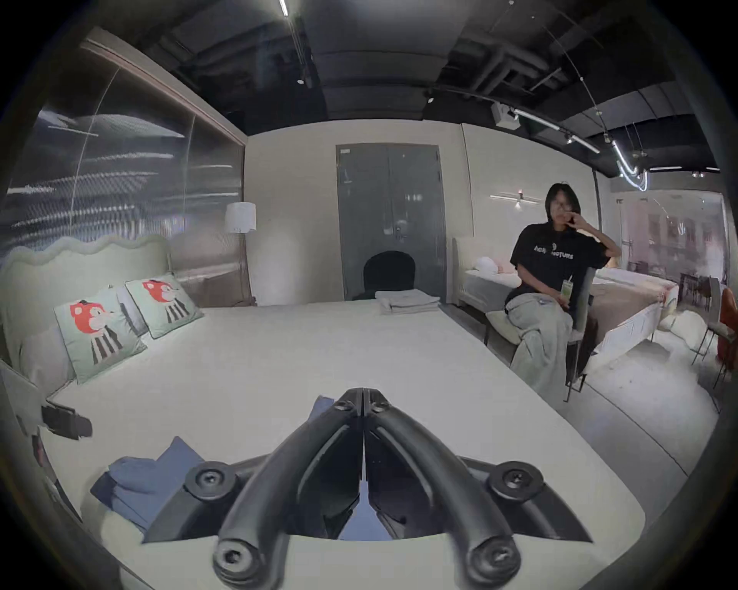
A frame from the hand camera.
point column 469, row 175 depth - 267.4 centimeters
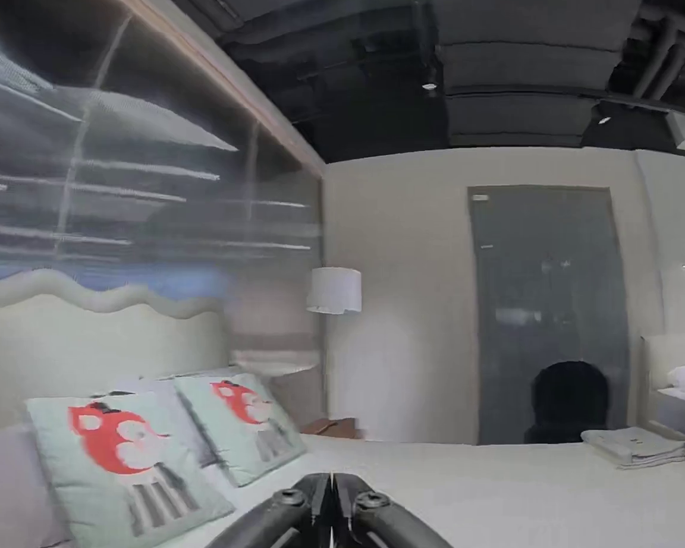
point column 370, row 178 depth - 334.3 centimeters
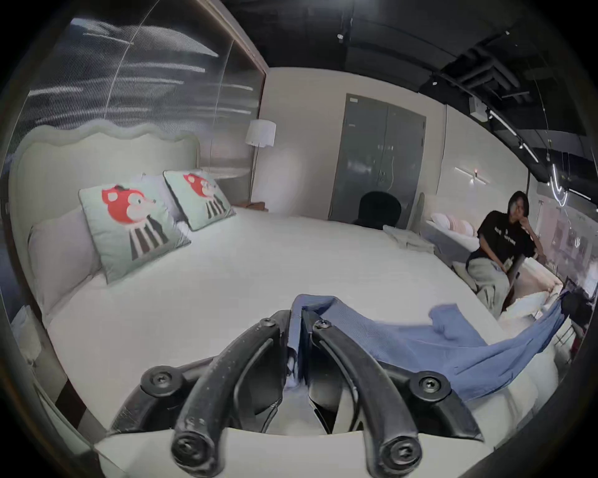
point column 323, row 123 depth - 242.6 centimeters
